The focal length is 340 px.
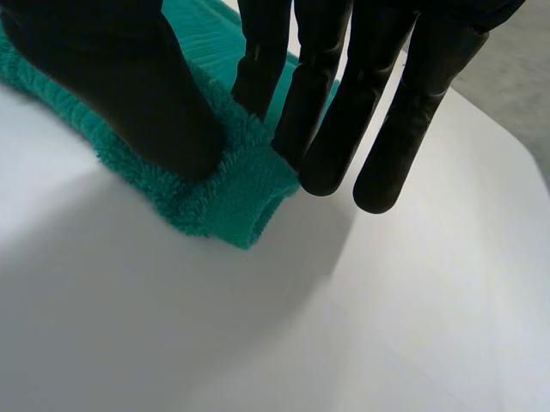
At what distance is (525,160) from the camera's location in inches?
18.48

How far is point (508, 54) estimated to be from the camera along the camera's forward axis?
0.505 metres

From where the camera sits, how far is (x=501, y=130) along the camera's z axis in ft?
1.751

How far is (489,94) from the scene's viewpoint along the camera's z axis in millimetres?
540

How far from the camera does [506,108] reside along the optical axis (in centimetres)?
54.0

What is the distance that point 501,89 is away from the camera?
1.741 ft

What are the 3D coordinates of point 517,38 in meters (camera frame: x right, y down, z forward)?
(0.360, -0.242, 0.491)

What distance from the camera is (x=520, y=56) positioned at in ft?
1.641

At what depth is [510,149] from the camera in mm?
472

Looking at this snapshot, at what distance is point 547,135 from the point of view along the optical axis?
536 millimetres
